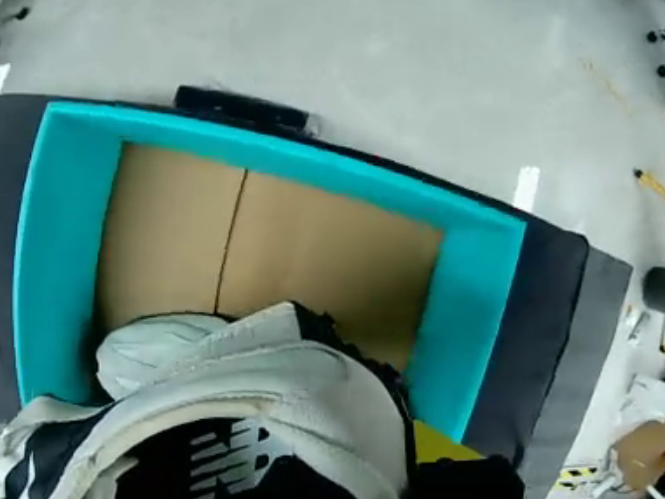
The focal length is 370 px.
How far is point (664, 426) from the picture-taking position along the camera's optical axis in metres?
1.212

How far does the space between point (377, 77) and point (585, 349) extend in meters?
1.037

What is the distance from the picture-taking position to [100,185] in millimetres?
310

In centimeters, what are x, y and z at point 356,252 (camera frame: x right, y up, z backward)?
(2.4, -0.3, -36.2)

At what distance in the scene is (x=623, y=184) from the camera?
1.232 m

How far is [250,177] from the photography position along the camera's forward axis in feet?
1.138

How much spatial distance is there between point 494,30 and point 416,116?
1.739 feet

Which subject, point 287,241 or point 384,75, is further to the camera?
point 384,75

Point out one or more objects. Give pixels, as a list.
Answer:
- shoe [220,459]

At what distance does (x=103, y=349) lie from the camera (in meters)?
0.295

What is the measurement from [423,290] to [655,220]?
169.9cm

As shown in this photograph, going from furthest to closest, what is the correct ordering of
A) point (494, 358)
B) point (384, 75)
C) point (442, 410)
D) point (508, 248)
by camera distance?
point (384, 75)
point (494, 358)
point (442, 410)
point (508, 248)

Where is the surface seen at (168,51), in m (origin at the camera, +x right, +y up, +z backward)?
(-0.595, 0.693, -1.057)

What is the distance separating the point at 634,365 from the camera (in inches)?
50.76

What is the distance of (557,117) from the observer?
118.7cm

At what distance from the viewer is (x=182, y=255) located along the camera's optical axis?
1.136ft

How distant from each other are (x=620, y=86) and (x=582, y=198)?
2.198 feet

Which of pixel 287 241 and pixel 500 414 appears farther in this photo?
pixel 500 414
